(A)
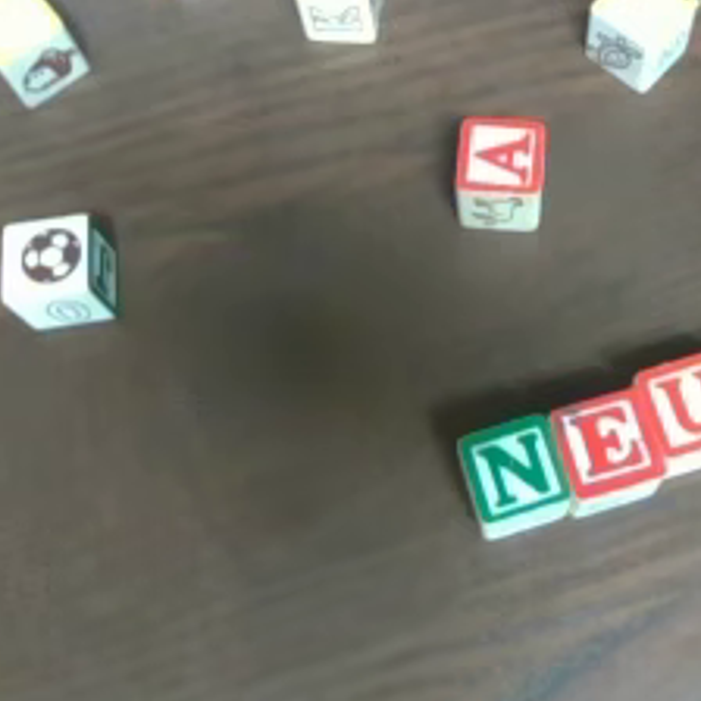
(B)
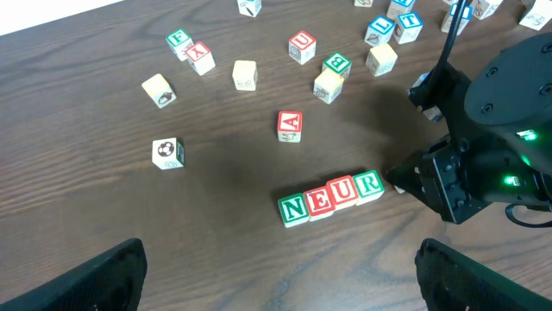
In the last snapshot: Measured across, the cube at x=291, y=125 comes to 1.2 inches.
